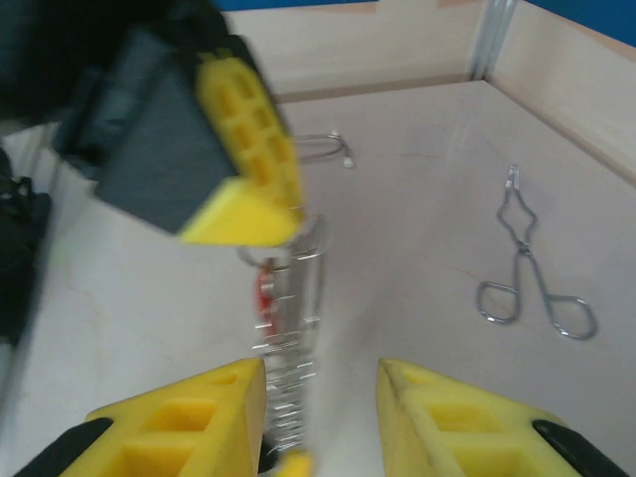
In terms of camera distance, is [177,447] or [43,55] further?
[43,55]

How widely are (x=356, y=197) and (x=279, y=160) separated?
342 mm

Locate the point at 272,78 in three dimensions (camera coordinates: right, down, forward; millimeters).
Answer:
(-74, -275, 667)

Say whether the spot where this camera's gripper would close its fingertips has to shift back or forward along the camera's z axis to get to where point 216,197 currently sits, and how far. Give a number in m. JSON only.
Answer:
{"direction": "forward", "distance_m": 0.023}

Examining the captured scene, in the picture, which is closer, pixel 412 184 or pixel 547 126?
pixel 412 184

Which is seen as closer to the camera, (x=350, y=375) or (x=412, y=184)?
(x=350, y=375)

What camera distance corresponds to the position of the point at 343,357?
0.330m

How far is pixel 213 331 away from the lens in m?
0.344

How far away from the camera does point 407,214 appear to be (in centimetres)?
46.0

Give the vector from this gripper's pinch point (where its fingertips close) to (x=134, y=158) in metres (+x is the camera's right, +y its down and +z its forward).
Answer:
(-0.056, -0.058, 0.024)

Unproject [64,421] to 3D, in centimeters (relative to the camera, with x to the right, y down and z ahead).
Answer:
(-18.8, 13.7, 28.8)

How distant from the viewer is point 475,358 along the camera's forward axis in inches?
13.07

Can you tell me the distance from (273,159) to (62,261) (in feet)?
1.175

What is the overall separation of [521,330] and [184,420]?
0.353 m

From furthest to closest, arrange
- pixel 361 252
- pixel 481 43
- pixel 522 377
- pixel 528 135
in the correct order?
pixel 481 43 > pixel 528 135 > pixel 361 252 > pixel 522 377

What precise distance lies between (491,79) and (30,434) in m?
0.864

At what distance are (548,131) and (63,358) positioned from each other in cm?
69.1

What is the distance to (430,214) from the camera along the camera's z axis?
461 millimetres

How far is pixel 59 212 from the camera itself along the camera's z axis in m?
0.448

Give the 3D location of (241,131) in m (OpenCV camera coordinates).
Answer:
(-0.024, -0.034, 0.126)

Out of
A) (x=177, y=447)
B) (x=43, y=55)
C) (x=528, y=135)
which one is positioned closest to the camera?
(x=177, y=447)

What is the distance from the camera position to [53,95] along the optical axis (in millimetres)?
102

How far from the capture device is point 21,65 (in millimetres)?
86

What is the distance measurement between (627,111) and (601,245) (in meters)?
0.242

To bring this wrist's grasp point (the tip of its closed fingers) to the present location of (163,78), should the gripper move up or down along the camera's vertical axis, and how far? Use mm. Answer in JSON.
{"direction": "up", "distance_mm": 76}

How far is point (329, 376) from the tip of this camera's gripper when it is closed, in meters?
0.238

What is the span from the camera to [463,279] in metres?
0.392
